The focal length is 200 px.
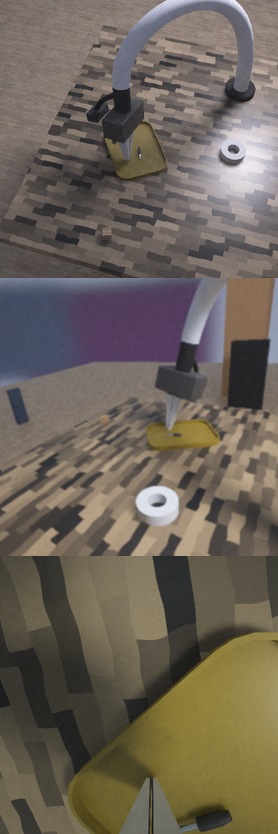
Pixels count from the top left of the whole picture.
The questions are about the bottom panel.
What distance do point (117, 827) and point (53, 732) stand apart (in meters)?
0.086

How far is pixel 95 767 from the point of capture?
0.141 m

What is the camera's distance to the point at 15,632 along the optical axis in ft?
0.435

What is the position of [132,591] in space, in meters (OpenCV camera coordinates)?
(-0.004, -0.055, 0.107)

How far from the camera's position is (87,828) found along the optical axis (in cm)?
14.7

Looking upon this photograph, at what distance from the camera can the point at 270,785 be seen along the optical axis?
0.112 metres

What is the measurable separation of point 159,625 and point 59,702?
0.275 ft

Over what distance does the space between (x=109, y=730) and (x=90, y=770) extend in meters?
0.035

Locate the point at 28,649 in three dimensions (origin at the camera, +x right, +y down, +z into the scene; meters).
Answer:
(-0.071, -0.030, 0.133)

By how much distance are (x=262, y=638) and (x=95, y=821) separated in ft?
0.536

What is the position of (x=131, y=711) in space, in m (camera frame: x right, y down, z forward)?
(-0.005, 0.010, 0.126)

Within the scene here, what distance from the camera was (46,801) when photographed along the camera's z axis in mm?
168

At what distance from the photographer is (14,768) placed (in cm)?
16.7

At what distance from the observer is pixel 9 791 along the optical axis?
0.576 feet

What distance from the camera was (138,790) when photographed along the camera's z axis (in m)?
0.137

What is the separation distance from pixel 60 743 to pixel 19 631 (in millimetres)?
79

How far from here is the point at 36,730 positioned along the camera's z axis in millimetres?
150
